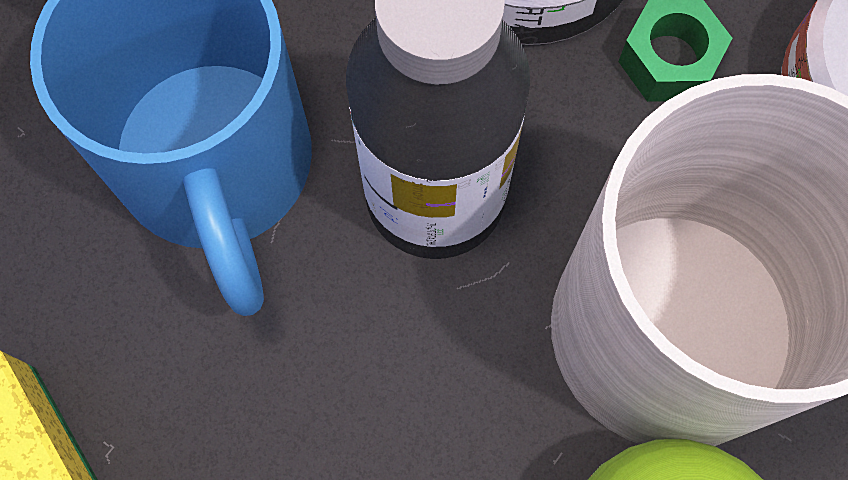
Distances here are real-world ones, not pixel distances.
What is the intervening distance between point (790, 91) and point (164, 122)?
0.702ft

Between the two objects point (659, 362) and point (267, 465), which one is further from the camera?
point (267, 465)

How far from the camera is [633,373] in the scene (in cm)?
27.3

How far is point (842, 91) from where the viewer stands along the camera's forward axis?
13.47 inches

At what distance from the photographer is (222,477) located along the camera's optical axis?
34.2 centimetres

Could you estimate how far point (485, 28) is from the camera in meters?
0.242

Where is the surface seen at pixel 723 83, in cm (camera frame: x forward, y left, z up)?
(26.1, -7.4, 3.9)

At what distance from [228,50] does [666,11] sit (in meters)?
0.154

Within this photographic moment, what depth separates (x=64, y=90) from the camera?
0.314 meters

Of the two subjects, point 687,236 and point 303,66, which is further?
point 303,66

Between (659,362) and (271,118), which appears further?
(271,118)

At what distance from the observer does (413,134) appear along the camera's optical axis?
0.881 ft

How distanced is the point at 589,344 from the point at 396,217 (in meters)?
0.074

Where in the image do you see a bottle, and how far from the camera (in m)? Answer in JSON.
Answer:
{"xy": [437, 120], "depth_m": 0.264}

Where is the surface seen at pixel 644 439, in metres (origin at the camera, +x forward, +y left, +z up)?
(0.333, -0.070, -0.063)

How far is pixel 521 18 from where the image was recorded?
0.364 m

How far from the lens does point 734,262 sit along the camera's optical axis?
35.8 cm

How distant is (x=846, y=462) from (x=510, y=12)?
18.5 cm
